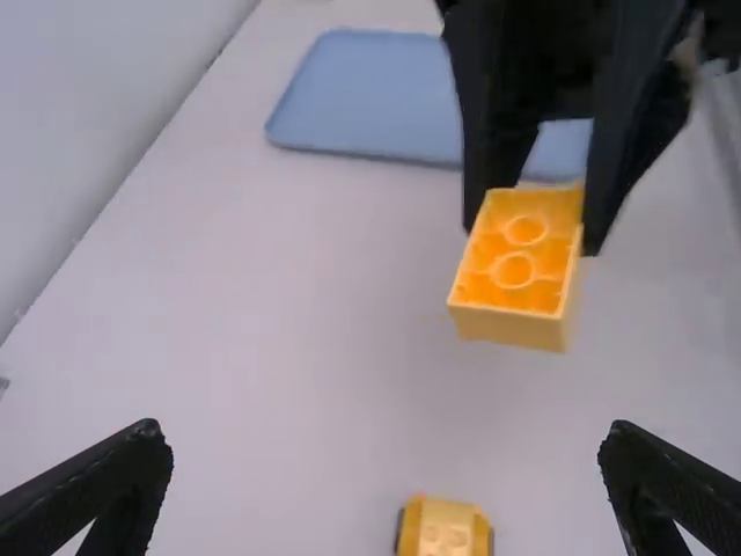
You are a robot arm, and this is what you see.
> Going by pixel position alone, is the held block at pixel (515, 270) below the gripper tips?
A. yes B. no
B
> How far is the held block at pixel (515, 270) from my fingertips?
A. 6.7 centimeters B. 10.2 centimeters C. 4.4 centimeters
A
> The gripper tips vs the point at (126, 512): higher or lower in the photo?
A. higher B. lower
A
